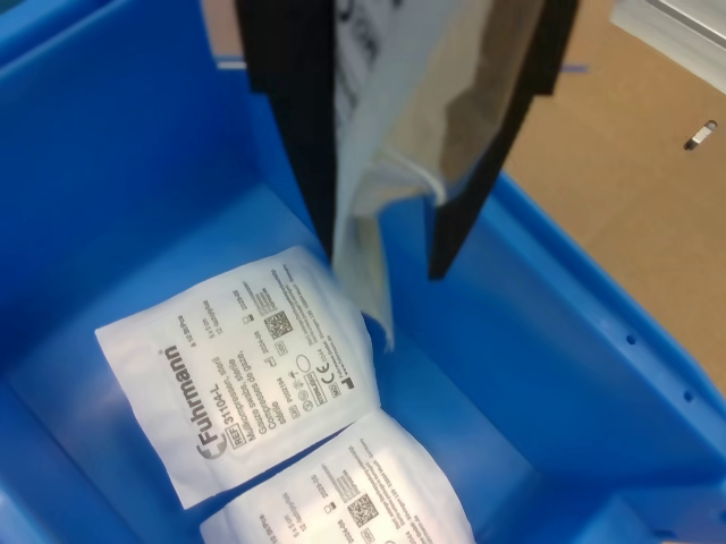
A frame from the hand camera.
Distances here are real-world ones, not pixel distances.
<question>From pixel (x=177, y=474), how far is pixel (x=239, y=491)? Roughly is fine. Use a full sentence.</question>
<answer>The direct distance between pixel (x=177, y=474) and pixel (x=239, y=491) works out to 0.02 m.</answer>
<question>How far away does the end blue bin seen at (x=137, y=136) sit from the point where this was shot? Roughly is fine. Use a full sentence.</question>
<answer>The photo places the end blue bin seen at (x=137, y=136) at a depth of 0.24 m.</answer>
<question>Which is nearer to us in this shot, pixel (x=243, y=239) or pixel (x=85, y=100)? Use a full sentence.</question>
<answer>The nearer to the camera, of pixel (x=243, y=239) and pixel (x=85, y=100), is pixel (x=85, y=100).</answer>
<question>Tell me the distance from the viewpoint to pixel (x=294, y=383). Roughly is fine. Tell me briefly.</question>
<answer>From the lens, pixel (x=294, y=383) is about 0.24 m away.</answer>
